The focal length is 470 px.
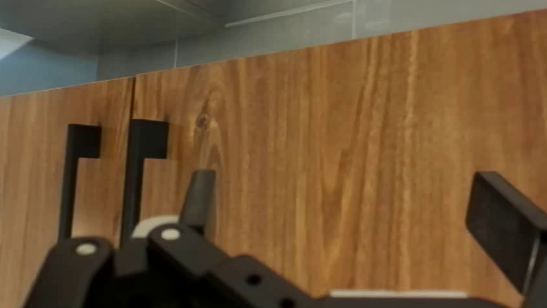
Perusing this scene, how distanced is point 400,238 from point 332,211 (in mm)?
48

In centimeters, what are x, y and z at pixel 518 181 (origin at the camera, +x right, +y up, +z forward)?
(12.9, -1.4, 25.7)

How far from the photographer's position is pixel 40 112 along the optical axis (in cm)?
56.9

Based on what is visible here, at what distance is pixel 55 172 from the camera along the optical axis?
53.3 centimetres

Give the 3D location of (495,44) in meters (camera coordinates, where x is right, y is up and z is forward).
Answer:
(0.125, 0.062, 0.269)

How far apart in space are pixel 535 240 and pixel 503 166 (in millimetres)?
146

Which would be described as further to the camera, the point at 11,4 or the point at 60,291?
the point at 11,4

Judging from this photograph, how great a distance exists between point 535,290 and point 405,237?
202 mm

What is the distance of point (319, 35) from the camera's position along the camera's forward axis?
742mm

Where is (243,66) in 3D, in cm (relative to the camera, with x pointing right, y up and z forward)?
(-2.4, 7.1, 37.9)

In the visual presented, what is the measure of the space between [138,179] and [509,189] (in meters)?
0.315

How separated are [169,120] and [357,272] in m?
0.218

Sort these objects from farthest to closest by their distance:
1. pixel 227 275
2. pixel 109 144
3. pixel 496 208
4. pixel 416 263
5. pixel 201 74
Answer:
1. pixel 109 144
2. pixel 201 74
3. pixel 416 263
4. pixel 496 208
5. pixel 227 275

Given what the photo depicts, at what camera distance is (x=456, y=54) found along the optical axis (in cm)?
28.1

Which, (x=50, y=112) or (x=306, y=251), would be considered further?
(x=50, y=112)

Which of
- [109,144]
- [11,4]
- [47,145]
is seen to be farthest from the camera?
[11,4]

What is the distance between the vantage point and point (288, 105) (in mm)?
348

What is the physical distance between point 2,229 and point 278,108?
0.449 m

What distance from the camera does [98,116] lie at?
0.492 metres

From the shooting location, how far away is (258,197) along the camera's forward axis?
0.357m

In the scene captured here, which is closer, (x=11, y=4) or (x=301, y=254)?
(x=301, y=254)

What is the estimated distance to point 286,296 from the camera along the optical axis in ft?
0.289

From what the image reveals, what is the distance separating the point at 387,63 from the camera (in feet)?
1.002
